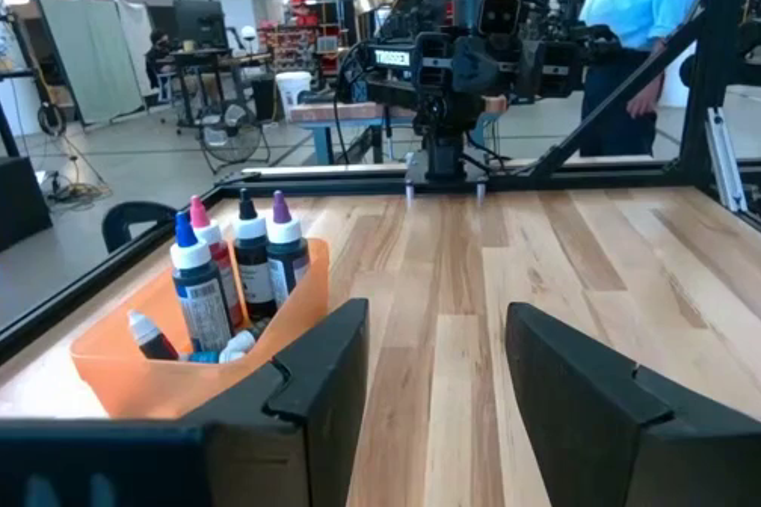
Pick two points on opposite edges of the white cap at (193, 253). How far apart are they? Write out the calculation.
True size ≈ 2.8 cm
Edge pixels: (171, 258), (209, 250)
Apparent size = √((209 - 171)² + (258 - 250)²) = 39 px
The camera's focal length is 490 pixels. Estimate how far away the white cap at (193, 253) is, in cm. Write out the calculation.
Depth = focal length · true size / apparent size = 490 · 2.8 / 39 = 35.2 cm
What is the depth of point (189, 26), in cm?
422.5
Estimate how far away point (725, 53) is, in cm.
65.0
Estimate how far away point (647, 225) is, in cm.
59.1
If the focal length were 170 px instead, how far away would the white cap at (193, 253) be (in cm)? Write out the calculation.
Depth = focal length · true size / apparent size = 170 · 2.8 / 39 = 12.2 cm
